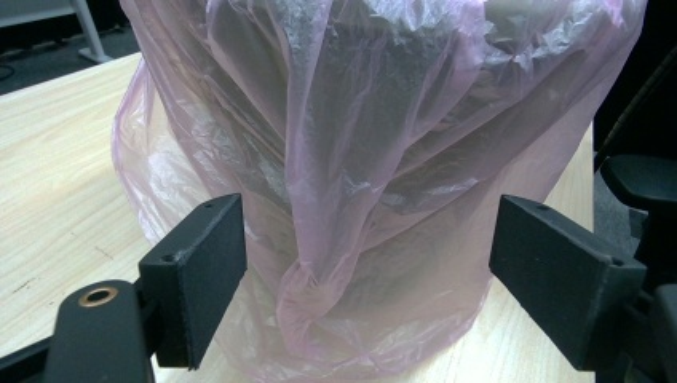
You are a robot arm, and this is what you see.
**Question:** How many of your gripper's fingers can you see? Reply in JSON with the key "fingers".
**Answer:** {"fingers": 2}

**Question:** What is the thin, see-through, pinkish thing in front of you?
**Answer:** A plastic bag

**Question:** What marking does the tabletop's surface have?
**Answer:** It has a light wood-grain pattern.

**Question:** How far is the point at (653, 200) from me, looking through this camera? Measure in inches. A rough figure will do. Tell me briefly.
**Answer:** Maybe 15 in.

